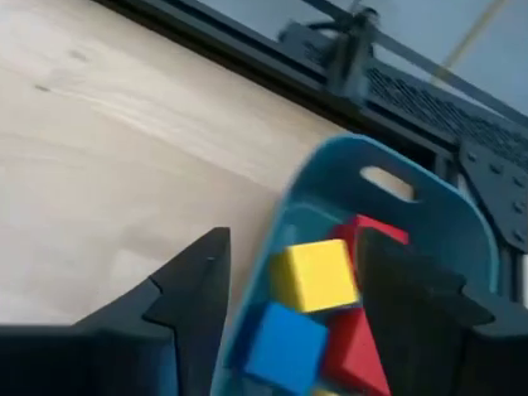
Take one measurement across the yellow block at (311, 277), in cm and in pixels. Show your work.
Physical span ≈ 3.0 cm
Opposite edges: (306, 244), (318, 311)
Apparent span = √((318 - 306)² + (311 - 244)²) = 68 px
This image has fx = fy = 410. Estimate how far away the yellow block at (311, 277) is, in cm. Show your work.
Depth = focal length · physical span / apparent span = 410 · 3.0 / 68 = 18.1 cm
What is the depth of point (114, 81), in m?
0.22
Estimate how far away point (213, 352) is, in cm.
8.4
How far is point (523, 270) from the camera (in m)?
0.25
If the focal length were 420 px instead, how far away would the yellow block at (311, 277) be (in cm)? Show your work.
Depth = focal length · physical span / apparent span = 420 · 3.0 / 68 = 18.5 cm
